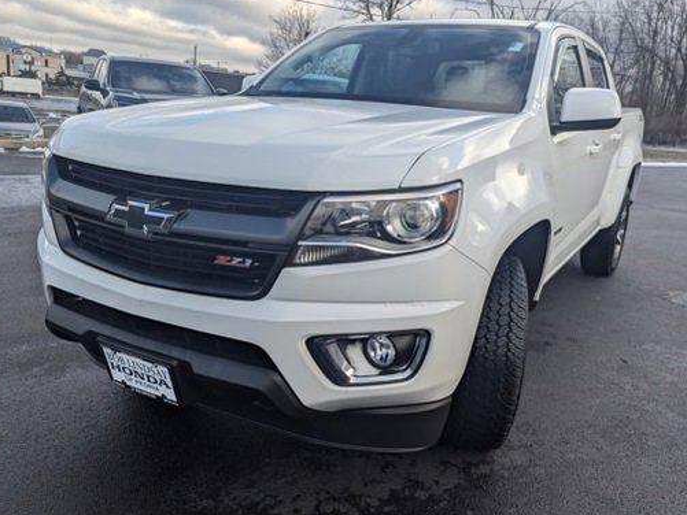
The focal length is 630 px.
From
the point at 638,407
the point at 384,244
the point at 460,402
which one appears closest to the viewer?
the point at 384,244

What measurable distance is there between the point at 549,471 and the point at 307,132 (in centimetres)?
167

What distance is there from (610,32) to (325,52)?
53.6m

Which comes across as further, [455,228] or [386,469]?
[386,469]

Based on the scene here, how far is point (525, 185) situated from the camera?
8.16ft

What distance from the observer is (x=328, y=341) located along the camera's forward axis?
1.86 m

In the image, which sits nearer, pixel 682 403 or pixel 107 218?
pixel 107 218

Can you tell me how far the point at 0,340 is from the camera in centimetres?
357

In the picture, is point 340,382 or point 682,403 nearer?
point 340,382

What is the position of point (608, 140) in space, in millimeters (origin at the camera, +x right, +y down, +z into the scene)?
(1802, -798, 4232)

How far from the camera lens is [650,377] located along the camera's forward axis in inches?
139

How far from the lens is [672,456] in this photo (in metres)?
2.70

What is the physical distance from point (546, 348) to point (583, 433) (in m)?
1.04

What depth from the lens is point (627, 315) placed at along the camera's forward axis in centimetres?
462

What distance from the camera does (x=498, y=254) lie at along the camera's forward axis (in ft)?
7.07

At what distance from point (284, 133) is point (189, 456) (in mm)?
1362

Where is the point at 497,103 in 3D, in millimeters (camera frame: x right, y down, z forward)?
(719, -721, 2925)

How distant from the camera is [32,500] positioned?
223 cm

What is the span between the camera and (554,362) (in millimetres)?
3664

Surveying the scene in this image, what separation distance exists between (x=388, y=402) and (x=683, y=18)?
56.1m

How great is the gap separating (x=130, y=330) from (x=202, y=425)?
2.74ft

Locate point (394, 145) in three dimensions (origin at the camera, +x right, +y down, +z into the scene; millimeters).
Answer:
(165, -361, 2029)

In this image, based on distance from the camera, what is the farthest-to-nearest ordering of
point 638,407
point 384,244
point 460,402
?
point 638,407 → point 460,402 → point 384,244
